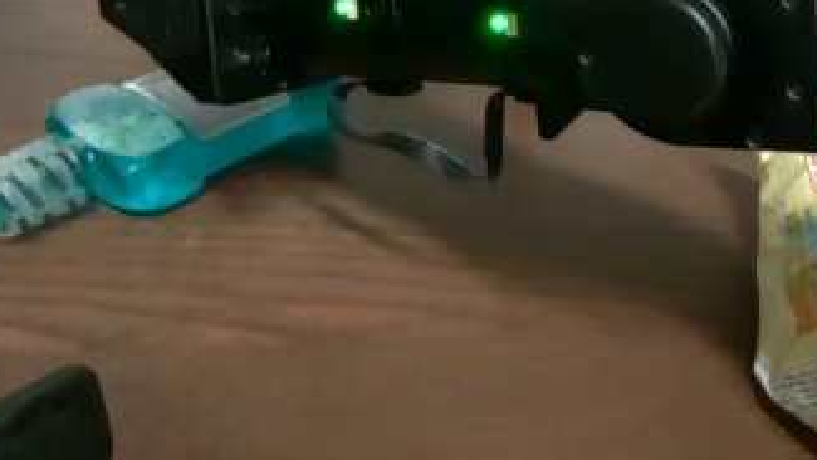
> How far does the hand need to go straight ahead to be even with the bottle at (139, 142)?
Approx. 24.1 centimetres.
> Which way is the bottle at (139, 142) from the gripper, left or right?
Easy: left.
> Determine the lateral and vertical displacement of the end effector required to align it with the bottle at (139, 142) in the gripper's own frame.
It's 15.3 centimetres to the left and 8.8 centimetres down.
